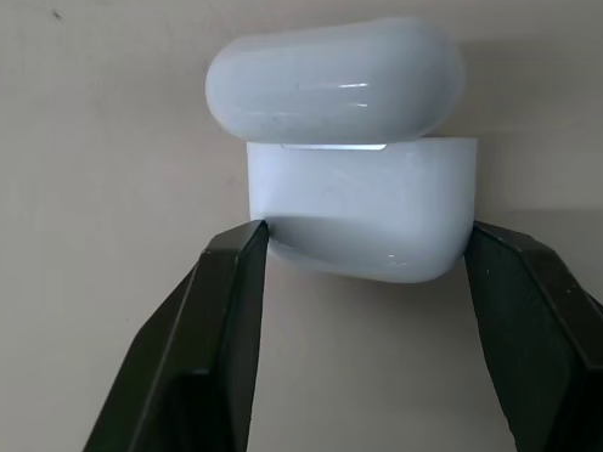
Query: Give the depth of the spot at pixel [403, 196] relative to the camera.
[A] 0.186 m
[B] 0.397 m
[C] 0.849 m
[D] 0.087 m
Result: D
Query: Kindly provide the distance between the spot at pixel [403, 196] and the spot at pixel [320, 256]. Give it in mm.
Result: 21 mm
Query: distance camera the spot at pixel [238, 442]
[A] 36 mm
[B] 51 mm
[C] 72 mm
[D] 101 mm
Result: C
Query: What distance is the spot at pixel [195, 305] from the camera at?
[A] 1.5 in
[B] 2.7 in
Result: B
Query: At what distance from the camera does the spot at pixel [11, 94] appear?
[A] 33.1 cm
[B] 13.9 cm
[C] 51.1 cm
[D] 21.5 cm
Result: B
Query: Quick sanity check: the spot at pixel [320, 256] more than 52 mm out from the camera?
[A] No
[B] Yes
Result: B
